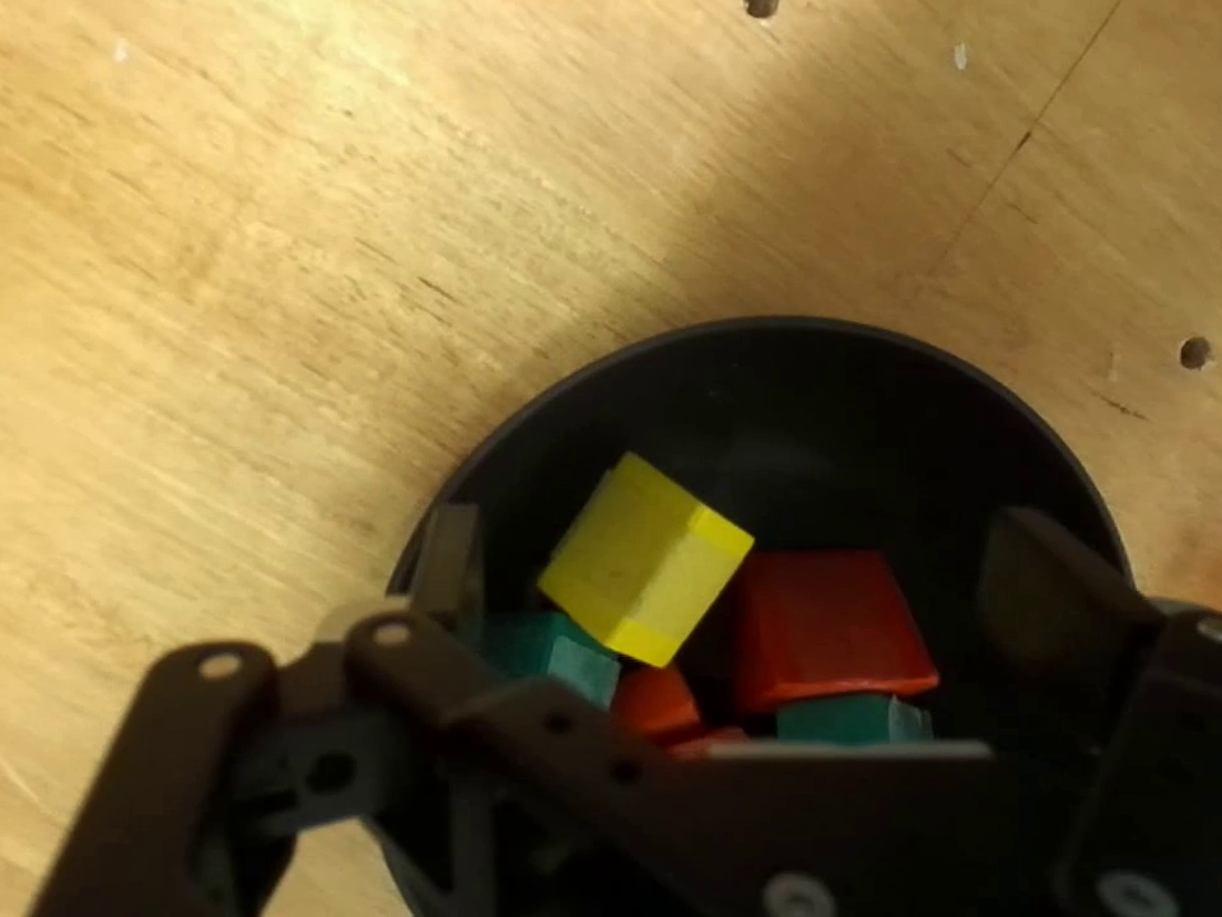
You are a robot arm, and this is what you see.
Name the side of the yellow cube @ x=652, y=552 where the teal block @ x=850, y=717 is, left or right.
Answer: Right
To crop away whatever lies beyond the teal block @ x=850, y=717, on the side opposite the yellow cube @ x=652, y=552, which edge of the image would you trim, right or left?
Answer: Right
If rows were numbered upward starting from the bottom edge, which of the teal block @ x=850, y=717 or the yellow cube @ x=652, y=552 would be in a lower-numbered row?
Answer: The teal block
